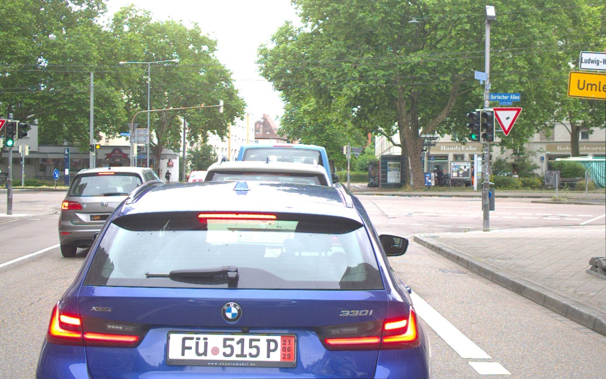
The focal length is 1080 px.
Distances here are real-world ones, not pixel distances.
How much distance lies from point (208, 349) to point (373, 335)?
67 cm

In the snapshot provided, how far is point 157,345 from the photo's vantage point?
4372 millimetres

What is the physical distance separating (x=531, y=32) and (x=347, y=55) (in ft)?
56.8

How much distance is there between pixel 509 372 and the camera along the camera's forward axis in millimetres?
8310

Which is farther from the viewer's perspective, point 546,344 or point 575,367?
point 546,344

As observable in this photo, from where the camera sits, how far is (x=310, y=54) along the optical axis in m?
76.3

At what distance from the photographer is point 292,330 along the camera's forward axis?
14.3 feet

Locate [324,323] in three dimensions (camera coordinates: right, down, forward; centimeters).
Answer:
(10, 54, 431)

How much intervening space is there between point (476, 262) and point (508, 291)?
326 cm

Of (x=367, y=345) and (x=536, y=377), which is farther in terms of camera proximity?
(x=536, y=377)

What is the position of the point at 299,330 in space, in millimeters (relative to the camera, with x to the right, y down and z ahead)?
(-8, 570, 4280)

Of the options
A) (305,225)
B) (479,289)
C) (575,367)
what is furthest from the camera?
(479,289)

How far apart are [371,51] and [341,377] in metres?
66.9

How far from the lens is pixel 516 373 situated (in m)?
8.39

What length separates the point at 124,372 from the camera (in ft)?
14.3

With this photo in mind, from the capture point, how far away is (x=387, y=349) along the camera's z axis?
4.46 meters

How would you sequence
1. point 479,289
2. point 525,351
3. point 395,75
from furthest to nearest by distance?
point 395,75 → point 479,289 → point 525,351

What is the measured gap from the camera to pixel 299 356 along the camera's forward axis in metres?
4.37

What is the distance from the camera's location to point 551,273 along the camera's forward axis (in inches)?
603

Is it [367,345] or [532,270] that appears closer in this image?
[367,345]

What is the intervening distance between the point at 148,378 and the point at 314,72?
68.3 m

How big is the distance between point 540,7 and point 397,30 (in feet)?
29.5

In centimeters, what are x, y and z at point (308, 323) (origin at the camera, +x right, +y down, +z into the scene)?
(3, 54, 430)
